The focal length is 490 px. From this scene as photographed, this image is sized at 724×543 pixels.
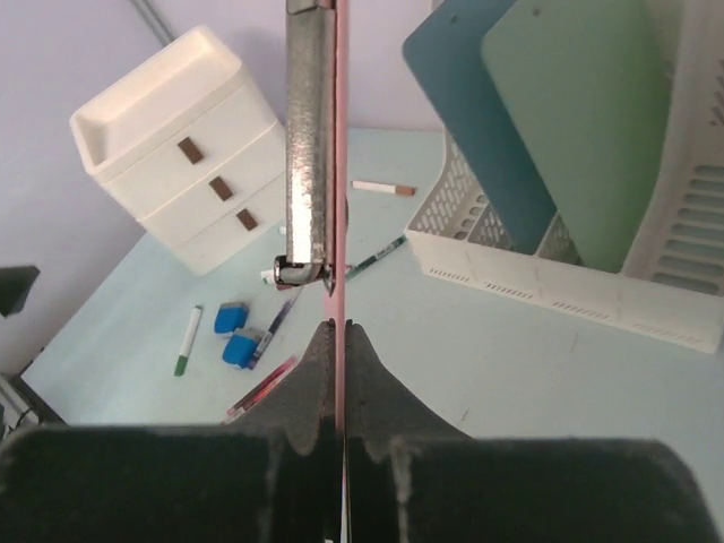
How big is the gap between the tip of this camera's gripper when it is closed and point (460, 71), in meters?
0.382

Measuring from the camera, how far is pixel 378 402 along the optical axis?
0.084 meters

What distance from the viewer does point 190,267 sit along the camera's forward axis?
0.825 meters

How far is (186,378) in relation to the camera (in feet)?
2.340

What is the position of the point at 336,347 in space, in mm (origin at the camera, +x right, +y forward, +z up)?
(-6, 112, -18)

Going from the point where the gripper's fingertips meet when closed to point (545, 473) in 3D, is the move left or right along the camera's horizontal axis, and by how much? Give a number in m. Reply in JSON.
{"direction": "right", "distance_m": 0.018}

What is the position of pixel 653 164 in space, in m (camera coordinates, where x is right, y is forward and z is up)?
(0.325, 0.551, 0.119)

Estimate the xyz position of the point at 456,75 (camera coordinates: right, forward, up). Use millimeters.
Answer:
(87, 455, 182)

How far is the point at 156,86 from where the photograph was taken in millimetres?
794

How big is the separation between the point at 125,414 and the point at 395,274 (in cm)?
45.5

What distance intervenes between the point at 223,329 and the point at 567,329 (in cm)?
46.6

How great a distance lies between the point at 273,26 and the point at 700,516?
3.076ft

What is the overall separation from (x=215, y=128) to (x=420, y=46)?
385mm

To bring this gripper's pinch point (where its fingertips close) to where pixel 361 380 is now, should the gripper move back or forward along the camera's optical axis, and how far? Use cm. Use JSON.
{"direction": "back", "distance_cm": 5.5}

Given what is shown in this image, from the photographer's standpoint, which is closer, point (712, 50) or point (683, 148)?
point (712, 50)

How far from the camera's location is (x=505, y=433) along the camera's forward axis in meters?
0.497

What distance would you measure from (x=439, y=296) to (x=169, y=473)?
608mm

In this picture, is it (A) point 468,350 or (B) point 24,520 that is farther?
(A) point 468,350

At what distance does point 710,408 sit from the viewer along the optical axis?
443 mm

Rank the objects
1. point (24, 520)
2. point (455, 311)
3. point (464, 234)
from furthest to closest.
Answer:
point (464, 234)
point (455, 311)
point (24, 520)

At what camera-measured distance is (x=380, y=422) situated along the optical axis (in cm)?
7.4

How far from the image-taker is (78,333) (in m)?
0.888

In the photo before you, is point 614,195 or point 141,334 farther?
point 141,334

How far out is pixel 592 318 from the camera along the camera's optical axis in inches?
20.76

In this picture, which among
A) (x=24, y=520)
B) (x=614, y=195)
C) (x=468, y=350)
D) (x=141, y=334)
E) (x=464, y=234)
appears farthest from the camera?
(x=141, y=334)

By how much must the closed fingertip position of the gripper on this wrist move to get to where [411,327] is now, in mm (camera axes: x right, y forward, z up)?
(68, 469, -54)

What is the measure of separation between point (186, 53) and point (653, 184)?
71.8cm
